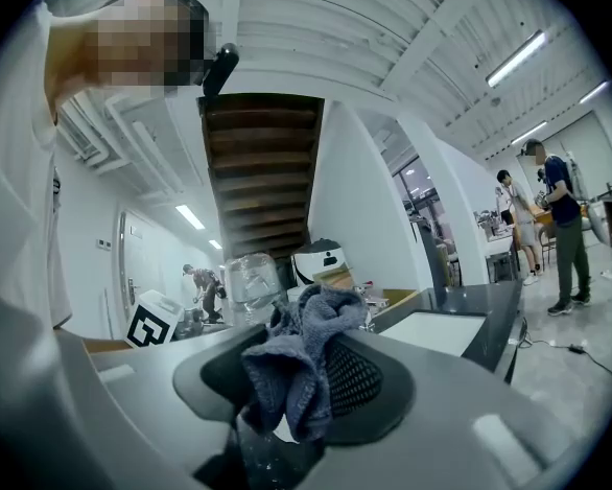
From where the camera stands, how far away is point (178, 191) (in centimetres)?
188.4

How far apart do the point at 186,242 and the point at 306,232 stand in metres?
3.013

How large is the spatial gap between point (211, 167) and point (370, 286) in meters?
1.987

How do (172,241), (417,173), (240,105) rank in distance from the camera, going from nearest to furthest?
1. (240,105)
2. (172,241)
3. (417,173)

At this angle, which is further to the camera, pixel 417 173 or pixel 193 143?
pixel 417 173

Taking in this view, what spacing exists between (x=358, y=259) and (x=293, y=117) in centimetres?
168.3

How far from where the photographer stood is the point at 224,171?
1.581m

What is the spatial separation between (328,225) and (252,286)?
47.69 inches

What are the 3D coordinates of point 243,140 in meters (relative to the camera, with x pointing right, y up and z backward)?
(-0.638, 1.104, -1.416)

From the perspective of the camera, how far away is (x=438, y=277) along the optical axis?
144.6 cm

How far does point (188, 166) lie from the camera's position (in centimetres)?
173.9

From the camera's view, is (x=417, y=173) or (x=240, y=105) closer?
(x=240, y=105)

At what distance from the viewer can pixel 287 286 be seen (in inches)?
81.94

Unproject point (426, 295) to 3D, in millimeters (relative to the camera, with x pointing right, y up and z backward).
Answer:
(630, -257, -698)

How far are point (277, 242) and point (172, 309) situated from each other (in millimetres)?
2464

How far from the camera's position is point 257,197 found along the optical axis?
1.993 meters

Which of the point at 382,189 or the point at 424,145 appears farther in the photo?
the point at 424,145

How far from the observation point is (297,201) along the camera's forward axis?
85.41 inches

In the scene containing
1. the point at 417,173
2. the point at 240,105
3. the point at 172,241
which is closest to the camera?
the point at 240,105

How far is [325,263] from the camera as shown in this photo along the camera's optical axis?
1566mm

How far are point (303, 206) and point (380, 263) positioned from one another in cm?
144.6

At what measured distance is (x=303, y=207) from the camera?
238.7 centimetres

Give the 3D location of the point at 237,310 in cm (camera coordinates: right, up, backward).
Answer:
(-62.9, -61.2, -132.1)
